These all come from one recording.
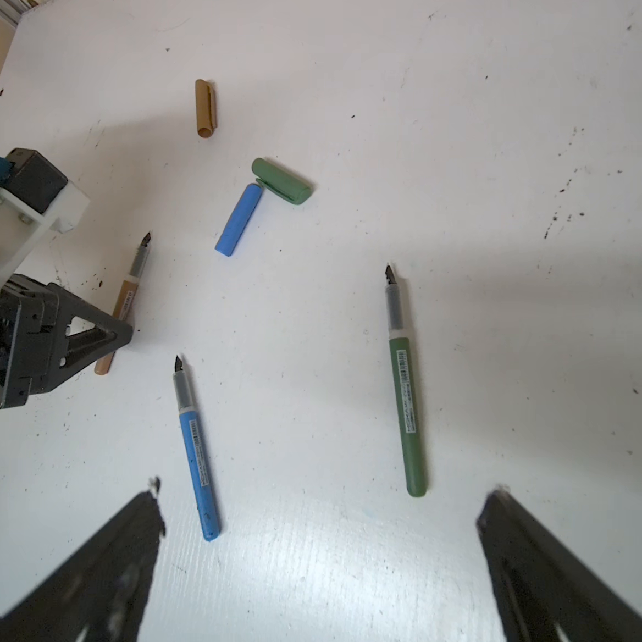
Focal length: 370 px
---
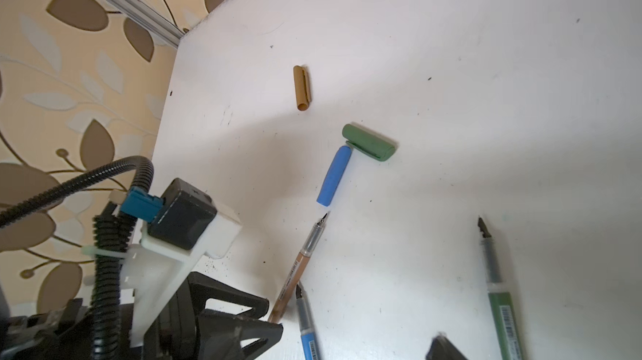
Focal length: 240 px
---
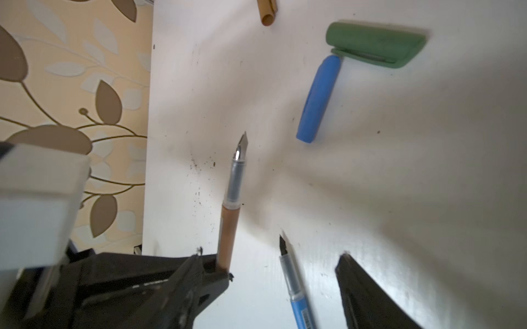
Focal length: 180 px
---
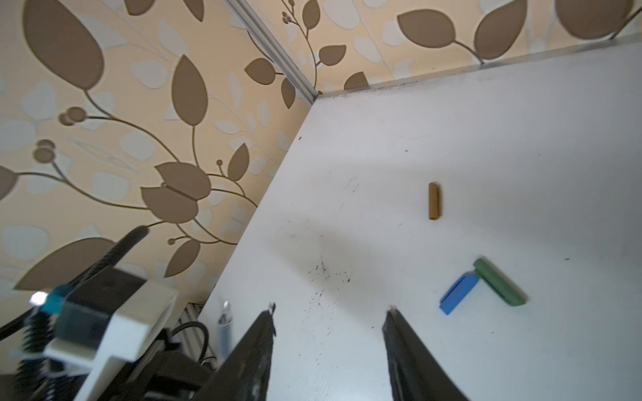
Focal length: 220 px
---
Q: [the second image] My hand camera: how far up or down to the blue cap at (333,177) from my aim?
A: up by 0.009 metres
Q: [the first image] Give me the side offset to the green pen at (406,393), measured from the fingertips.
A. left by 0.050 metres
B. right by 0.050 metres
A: B
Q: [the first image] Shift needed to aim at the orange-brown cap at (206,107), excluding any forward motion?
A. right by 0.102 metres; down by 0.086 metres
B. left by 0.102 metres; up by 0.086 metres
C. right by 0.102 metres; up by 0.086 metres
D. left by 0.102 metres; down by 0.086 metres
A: B
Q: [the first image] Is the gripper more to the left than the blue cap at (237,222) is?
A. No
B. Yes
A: A
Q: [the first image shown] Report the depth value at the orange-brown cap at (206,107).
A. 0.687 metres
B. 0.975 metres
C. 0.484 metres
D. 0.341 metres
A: D
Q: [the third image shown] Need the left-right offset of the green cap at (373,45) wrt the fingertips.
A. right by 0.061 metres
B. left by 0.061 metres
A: A
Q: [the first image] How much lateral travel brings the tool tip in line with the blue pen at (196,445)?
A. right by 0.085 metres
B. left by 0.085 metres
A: B
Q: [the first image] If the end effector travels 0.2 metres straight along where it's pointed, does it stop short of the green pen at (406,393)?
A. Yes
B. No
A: B
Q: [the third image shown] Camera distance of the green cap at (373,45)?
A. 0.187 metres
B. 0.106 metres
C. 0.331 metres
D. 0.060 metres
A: B
